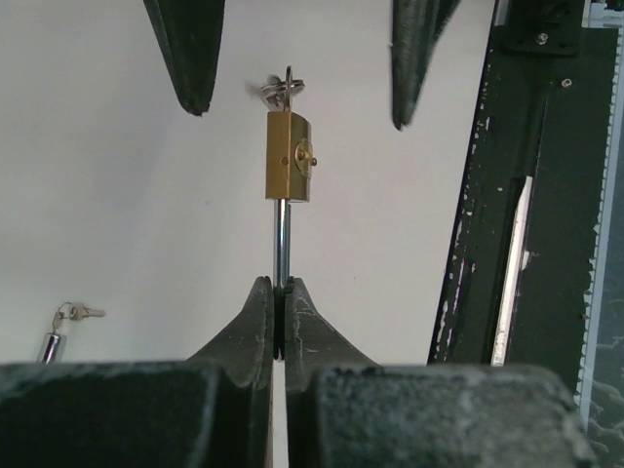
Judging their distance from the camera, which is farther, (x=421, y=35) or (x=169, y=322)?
(x=169, y=322)

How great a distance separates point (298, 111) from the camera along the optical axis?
471 millimetres

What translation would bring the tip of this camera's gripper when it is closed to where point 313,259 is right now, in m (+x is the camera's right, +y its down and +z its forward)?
(0.012, 0.008, 0.278)

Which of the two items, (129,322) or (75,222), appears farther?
(75,222)

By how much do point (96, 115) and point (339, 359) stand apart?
536 mm

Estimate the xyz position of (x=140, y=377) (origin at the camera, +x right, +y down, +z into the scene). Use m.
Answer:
(-0.014, 0.012, 0.033)

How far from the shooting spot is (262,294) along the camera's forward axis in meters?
0.122

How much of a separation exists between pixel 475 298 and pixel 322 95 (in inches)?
10.55

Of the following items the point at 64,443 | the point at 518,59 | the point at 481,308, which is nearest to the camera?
the point at 64,443

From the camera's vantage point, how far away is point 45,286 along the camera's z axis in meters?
0.457

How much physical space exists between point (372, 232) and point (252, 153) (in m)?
0.160

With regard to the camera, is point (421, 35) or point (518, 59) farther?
point (518, 59)

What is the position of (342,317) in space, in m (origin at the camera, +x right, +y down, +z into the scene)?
(0.029, 0.081, 0.409)

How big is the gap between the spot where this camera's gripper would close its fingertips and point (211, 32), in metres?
0.100

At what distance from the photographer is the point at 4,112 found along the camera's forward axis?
529mm

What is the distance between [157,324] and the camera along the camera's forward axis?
43.1 cm

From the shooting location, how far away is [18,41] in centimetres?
55.7

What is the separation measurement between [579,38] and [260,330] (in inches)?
19.63

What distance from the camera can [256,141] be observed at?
1.535ft

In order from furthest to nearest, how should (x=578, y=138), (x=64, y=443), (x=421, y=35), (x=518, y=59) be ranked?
(x=518, y=59) > (x=578, y=138) > (x=421, y=35) > (x=64, y=443)

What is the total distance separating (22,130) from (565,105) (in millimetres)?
633

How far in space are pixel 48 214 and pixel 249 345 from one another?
1.638 feet

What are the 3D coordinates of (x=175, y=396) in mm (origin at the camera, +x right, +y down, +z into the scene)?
(-11, 13, 32)

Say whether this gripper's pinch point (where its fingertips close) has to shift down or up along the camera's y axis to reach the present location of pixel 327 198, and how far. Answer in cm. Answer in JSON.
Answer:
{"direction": "up", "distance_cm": 5.5}

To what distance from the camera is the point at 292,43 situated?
1.621 ft

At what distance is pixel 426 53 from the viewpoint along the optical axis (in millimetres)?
120

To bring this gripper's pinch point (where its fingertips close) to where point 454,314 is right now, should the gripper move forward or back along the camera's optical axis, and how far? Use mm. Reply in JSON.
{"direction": "forward", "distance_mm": 248}
